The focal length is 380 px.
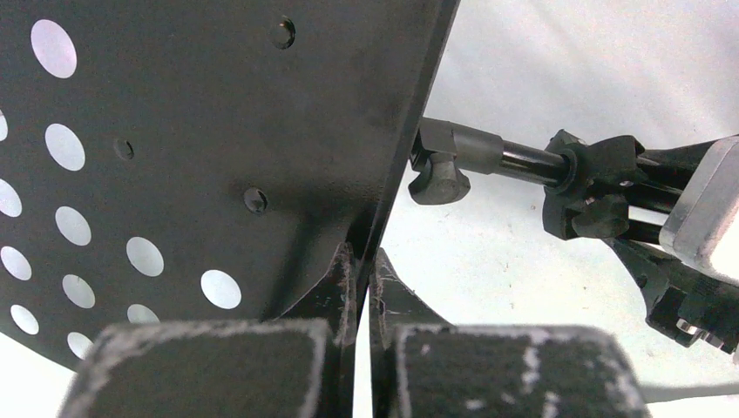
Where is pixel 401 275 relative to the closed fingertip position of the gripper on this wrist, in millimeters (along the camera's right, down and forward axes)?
(25, 32, 138)

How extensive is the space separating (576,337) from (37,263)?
250 mm

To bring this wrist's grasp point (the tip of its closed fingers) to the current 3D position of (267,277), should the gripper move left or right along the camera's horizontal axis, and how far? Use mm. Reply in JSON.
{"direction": "left", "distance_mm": 40}

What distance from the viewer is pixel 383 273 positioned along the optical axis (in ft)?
0.366

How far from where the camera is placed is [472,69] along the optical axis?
1.175 ft

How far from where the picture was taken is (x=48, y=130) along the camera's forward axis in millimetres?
160

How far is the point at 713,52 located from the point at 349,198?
456 mm

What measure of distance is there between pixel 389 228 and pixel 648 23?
35.4cm

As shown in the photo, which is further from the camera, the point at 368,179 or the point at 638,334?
the point at 638,334

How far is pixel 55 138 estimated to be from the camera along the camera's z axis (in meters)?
0.160

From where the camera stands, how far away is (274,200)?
0.139 meters

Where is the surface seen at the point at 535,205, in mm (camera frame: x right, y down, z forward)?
(137, -5, 312)

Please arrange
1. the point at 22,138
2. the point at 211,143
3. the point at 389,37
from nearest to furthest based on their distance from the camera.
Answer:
the point at 389,37 → the point at 211,143 → the point at 22,138

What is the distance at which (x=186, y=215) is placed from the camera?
0.503 ft

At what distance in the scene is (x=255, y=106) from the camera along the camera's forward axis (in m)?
0.130

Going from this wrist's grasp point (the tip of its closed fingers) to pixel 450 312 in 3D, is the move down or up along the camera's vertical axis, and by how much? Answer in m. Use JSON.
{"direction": "down", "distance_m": 0.058}

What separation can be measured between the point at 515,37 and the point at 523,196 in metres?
0.172

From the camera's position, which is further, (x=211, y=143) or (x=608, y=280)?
(x=608, y=280)

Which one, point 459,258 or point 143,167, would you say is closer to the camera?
point 143,167

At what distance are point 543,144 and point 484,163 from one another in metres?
0.185

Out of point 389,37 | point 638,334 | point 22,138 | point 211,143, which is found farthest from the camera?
point 638,334

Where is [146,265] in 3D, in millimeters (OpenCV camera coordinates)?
(-102, 25, 170)

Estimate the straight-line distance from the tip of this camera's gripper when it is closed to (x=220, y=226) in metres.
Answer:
0.060

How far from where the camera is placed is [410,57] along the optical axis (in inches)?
4.29

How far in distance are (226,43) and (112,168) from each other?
78 millimetres

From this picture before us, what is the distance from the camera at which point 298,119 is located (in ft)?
0.416

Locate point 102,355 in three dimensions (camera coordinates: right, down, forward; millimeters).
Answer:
(-24, 13, 34)
